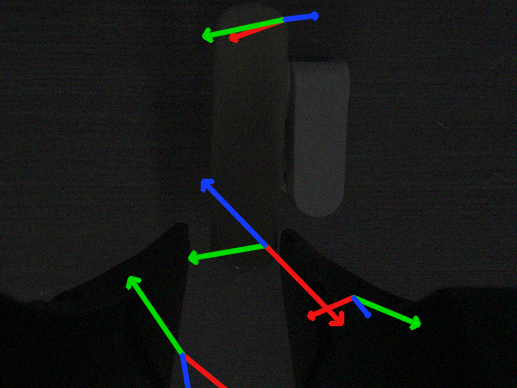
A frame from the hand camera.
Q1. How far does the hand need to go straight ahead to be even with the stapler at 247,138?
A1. Along where the gripper points, the separation between its tips and the stapler at 247,138 is 2.0 centimetres.

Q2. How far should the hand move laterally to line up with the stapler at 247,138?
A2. Seen from the wrist camera, the stapler at 247,138 is offset from the fingertips by 0.6 centimetres right.

